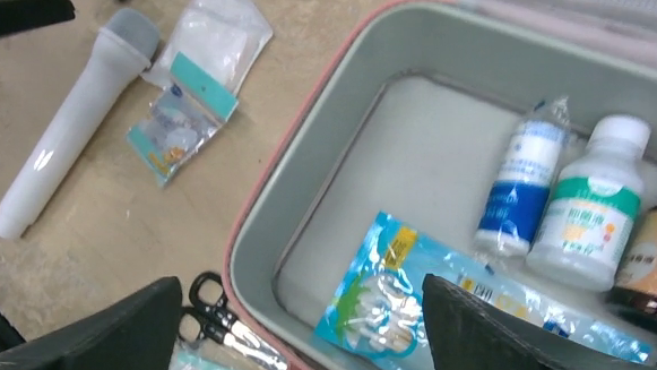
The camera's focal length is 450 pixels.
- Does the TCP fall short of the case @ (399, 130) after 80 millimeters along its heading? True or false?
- True.
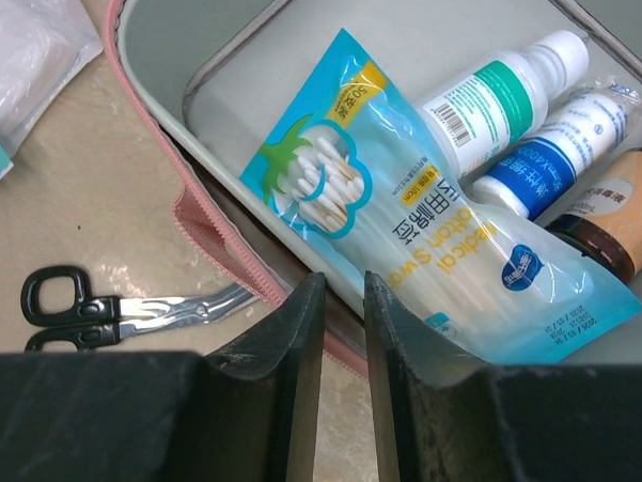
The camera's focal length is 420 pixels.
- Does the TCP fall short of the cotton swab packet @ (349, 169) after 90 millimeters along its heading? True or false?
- False.
